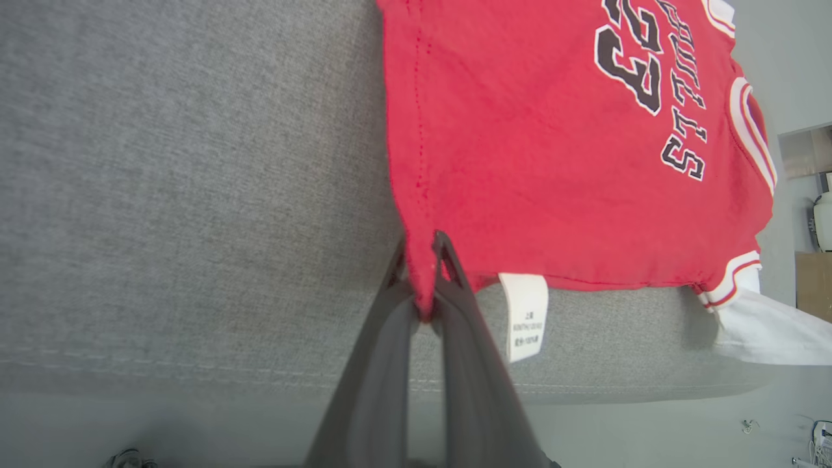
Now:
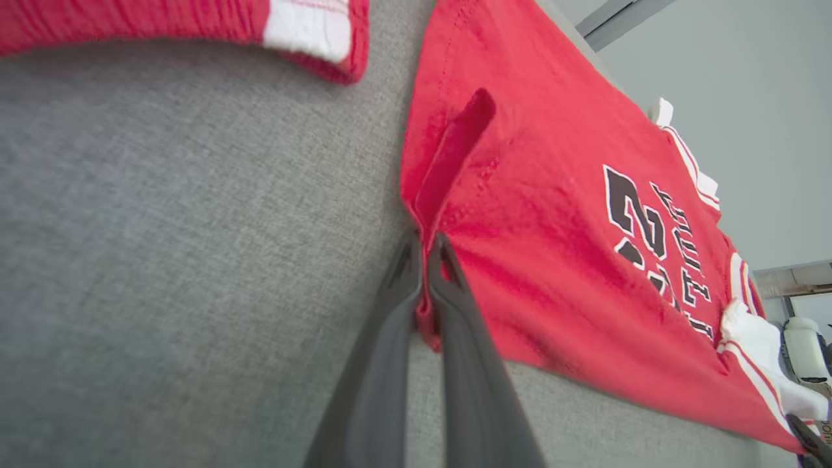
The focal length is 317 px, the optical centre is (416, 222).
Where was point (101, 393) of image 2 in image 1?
[222, 76]
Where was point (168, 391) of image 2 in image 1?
[263, 80]
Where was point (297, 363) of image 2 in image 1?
[344, 76]
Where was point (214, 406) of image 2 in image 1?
[294, 95]
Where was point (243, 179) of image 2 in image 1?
out of view
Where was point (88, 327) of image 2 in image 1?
[205, 33]
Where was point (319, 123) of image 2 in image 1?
out of view
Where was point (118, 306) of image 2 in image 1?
[221, 20]
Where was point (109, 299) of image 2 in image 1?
[214, 15]
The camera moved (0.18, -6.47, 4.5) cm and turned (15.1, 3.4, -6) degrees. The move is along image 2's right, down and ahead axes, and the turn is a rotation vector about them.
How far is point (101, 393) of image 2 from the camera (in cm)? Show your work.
In image 1: (222, 76)
Lens distortion: too large to triangulate
Estimated depth ≈ 6.4 cm
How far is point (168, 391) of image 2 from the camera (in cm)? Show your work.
In image 1: (263, 80)
Lens distortion: too large to triangulate
Estimated depth ≈ 7.0 cm
